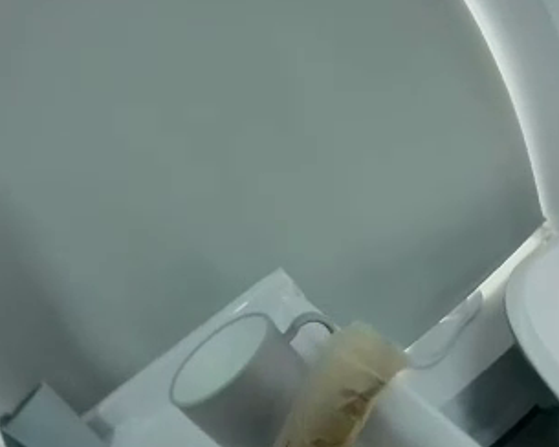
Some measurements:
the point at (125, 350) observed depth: 17 in
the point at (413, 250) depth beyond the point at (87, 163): 4 in
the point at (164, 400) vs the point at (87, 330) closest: the point at (164, 400)
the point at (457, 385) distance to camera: 15 in
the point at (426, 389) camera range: 16 in
